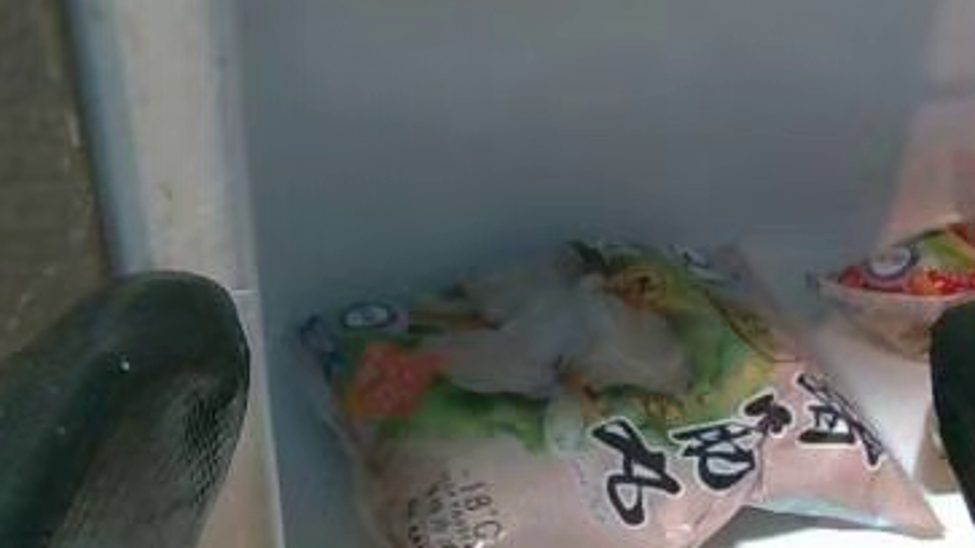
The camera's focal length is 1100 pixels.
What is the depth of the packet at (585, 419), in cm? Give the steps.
Actual span ≈ 13.4 cm
Opposite edges: (356, 462), (821, 376)
Span in the image = √((821 - 356)² + (462 - 376)²) = 473 px
Depth = focal length · actual span / span in the image = 1100 · 13.4 / 473 = 31.2 cm
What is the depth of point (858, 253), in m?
0.417
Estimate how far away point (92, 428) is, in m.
0.073
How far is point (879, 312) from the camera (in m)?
0.355
